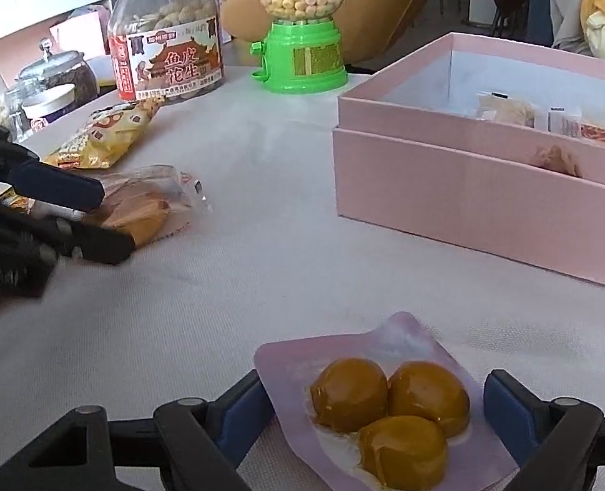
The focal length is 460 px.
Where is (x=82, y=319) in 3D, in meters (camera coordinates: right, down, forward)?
(-0.107, 0.033, 0.204)

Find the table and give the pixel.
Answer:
[245,297]

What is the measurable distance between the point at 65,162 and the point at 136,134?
0.202ft

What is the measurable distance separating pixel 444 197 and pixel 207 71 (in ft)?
1.08

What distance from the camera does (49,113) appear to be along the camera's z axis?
1.782 ft

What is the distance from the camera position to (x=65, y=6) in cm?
180.4

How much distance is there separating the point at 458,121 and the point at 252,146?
0.18 m

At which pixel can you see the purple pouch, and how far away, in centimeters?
[389,410], 12.5 centimeters

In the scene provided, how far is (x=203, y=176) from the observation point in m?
0.30

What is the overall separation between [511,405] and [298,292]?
119 mm

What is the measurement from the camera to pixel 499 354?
164 mm

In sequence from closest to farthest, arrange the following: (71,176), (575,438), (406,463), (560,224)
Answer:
(575,438)
(406,463)
(560,224)
(71,176)

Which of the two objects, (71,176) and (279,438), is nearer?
(279,438)

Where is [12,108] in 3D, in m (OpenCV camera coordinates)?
(-0.446, -0.208, 0.585)

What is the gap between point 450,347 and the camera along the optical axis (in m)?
0.17

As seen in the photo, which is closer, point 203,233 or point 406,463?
point 406,463

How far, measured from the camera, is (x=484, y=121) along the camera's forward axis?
183 mm

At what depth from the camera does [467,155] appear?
0.19 m

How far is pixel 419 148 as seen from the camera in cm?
20.4
